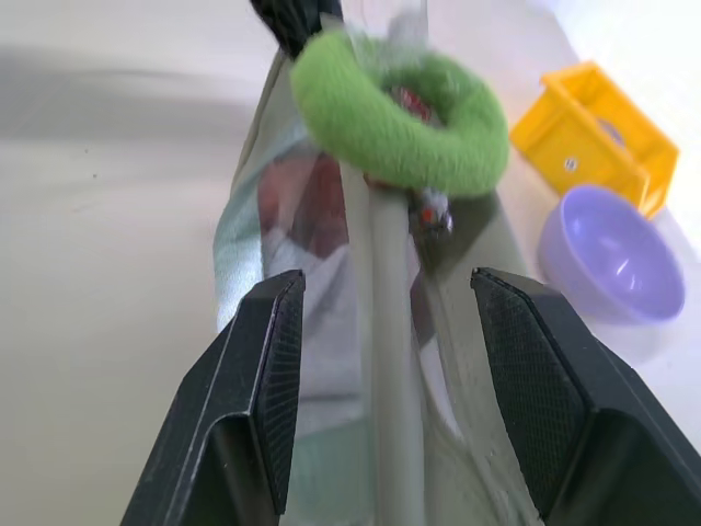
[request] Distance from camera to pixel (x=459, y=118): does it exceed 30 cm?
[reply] nope
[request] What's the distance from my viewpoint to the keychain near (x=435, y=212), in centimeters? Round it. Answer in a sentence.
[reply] Seen from the camera, the keychain near (x=435, y=212) lies at a depth of 12 cm.
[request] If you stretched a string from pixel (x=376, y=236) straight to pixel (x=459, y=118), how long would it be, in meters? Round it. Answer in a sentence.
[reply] The straight-line distance between pixel (x=376, y=236) and pixel (x=459, y=118) is 0.04 m.
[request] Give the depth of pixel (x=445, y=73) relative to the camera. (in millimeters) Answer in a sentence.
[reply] Along the camera's viewing axis, pixel (x=445, y=73) is 125 mm out.
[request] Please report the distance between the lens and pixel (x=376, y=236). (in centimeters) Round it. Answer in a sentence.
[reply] In this image, the depth of pixel (x=376, y=236) is roughly 11 cm.
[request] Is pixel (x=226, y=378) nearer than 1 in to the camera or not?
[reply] nope
